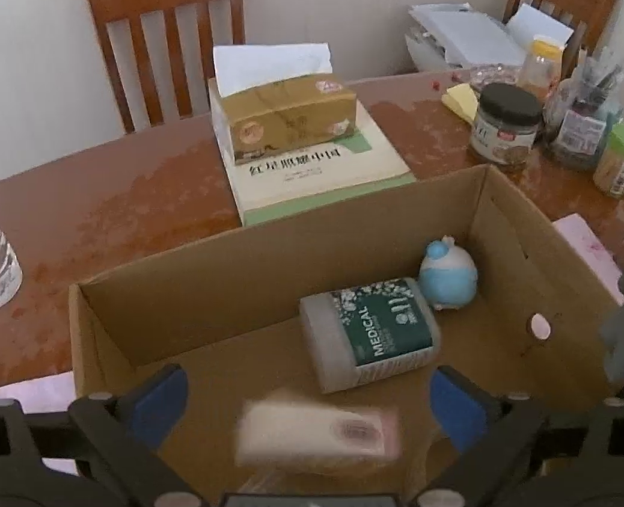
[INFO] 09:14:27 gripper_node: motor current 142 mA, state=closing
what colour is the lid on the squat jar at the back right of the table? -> The jar's lid is black.
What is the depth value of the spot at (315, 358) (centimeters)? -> 28.5
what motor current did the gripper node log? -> It logged a motor current of 142 mA.
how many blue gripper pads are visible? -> Two of them
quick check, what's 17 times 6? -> 17 times 6 is 102.
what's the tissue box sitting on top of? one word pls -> Book
